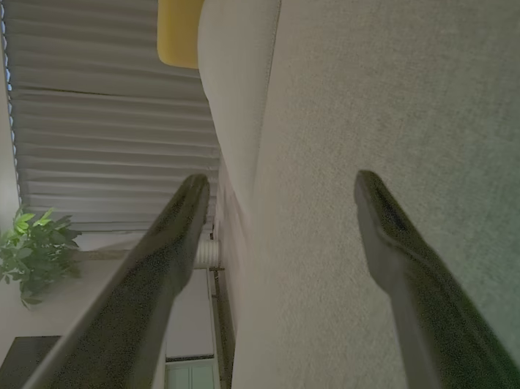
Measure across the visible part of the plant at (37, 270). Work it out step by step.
Physical size ≈ 72.4 cm
Opposite edges: (37, 218), (37, 303)
Size in the image = 303 - 218 = 85 px
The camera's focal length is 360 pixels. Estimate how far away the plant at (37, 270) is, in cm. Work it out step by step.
Distance = focal length * physical size / size in the image = 360 * 72.4 / 85 = 306.6 cm
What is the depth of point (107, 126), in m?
3.65
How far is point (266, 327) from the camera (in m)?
0.31
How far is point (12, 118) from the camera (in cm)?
343.4
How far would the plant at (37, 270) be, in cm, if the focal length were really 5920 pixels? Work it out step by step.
Distance = focal length * physical size / size in the image = 5920 * 72.4 / 85 = 5042.4 cm
